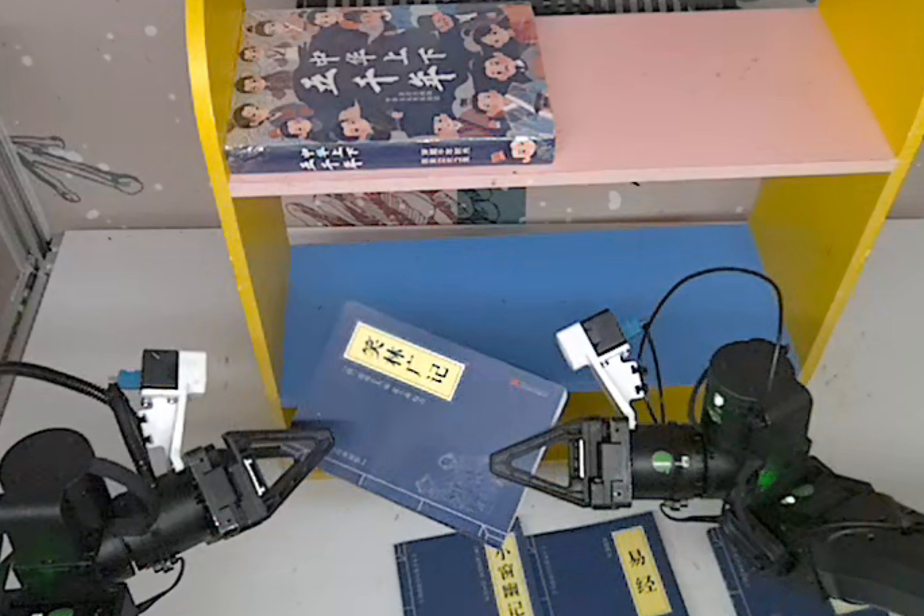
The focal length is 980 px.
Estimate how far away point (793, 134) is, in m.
0.737
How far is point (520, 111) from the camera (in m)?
0.714
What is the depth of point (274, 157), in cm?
69.2
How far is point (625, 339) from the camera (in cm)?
74.2
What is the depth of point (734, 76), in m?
0.785
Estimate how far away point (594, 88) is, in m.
0.773
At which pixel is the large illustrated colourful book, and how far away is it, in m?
(345, 86), 0.730 m
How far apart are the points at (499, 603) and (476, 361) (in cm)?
27.0
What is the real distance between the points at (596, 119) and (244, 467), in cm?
36.9
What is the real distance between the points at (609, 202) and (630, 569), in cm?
50.3
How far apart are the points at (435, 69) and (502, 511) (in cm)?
33.8
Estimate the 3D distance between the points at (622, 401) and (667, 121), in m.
0.218
